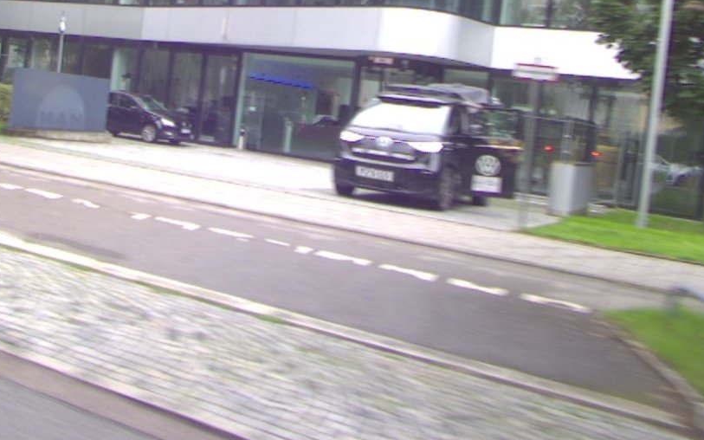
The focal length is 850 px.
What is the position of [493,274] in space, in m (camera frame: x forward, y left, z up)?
(9.07, -1.39, -0.50)

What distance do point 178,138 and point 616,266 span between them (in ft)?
59.0

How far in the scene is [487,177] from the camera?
15.0 metres

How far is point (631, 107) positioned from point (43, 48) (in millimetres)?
21810

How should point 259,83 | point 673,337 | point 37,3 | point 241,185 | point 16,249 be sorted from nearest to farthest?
point 673,337 < point 16,249 < point 241,185 < point 259,83 < point 37,3

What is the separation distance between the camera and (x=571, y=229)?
14.0 m

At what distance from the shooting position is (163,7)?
28957mm

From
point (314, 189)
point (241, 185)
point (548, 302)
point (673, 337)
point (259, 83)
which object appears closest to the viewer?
point (673, 337)

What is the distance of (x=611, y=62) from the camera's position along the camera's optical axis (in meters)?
23.7

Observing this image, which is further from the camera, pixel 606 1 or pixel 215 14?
pixel 215 14

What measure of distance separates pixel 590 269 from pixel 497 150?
5.39m

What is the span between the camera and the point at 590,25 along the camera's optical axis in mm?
23933

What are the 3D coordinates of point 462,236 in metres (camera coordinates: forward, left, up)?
(11.30, -1.37, -0.17)

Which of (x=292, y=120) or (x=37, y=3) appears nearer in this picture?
(x=292, y=120)

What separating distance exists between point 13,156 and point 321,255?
765 cm

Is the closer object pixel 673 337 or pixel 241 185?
pixel 673 337

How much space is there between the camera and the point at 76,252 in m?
7.78

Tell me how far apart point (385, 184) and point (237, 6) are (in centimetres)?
1433

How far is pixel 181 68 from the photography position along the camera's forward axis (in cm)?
3277

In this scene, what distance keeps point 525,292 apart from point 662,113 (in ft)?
40.1

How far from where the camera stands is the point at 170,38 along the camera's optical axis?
28.8 m

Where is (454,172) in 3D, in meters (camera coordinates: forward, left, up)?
(14.86, -1.69, 0.79)

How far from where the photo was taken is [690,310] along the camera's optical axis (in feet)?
24.6
